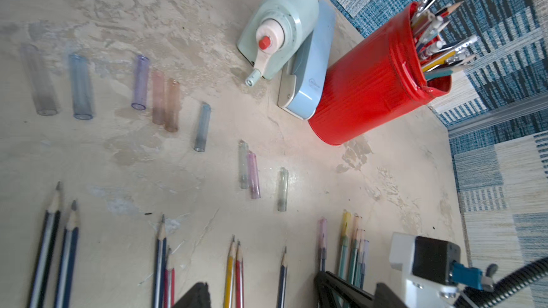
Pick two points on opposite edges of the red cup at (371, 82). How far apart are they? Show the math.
Physical span ~ 9.5 cm
Opposite edges: (355, 47), (390, 120)
Span in the image = sqrt((390 - 355)**2 + (120 - 47)**2) = 81 px
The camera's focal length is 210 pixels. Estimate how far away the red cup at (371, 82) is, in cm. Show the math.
Distance from the camera = focal length * physical span / span in the image = 210 * 9.5 / 81 = 24.6 cm
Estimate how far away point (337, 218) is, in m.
0.308
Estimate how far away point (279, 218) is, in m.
0.250
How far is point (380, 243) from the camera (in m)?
0.359
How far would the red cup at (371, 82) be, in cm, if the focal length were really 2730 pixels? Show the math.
Distance from the camera = focal length * physical span / span in the image = 2730 * 9.5 / 81 = 320.2 cm
